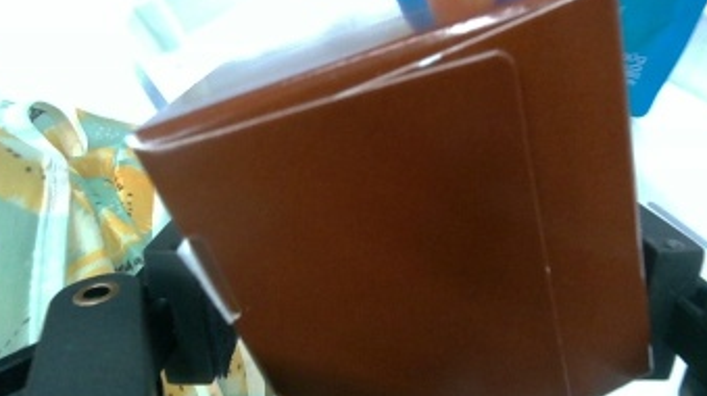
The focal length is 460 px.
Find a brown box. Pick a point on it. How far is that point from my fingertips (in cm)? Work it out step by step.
Where the fingertips would meet: at (412, 211), depth ≈ 11.2 cm
Brown box: at (405, 217), depth ≈ 6.0 cm
Forward = object depth - fingertip depth = 6.0 - 11.2 = -5.2 cm
Right of the fingertips ≈ -0.5 cm
Down from the fingertips ≈ -0.2 cm
Straight-line distance = √(forward² + right² + down²) = √((-5.2)² + (-0.5)² + (-0.2)²) = 5.2 cm
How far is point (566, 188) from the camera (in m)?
0.062
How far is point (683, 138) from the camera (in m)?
0.199
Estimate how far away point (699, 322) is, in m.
0.071
